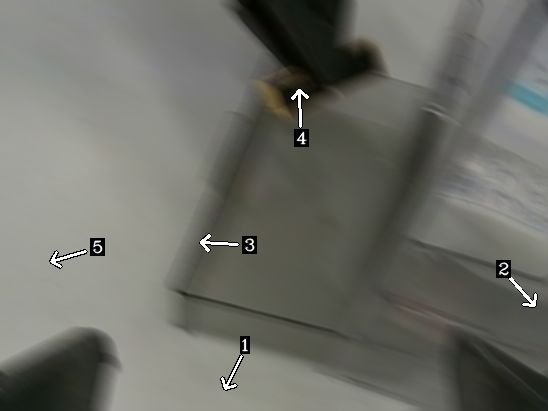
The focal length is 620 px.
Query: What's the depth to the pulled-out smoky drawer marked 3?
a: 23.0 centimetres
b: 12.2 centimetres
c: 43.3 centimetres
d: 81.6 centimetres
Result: c
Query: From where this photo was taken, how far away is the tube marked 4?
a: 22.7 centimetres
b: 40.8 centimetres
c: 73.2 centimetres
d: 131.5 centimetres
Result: b
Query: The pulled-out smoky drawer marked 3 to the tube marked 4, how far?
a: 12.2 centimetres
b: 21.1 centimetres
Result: a
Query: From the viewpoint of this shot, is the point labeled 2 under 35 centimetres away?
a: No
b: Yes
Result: b
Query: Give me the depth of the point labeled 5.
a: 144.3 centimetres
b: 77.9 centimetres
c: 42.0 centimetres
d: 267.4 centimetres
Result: c
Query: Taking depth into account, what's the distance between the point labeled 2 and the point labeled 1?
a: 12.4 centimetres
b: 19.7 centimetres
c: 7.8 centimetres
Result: b
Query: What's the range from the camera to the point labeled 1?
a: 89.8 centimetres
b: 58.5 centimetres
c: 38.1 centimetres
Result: c
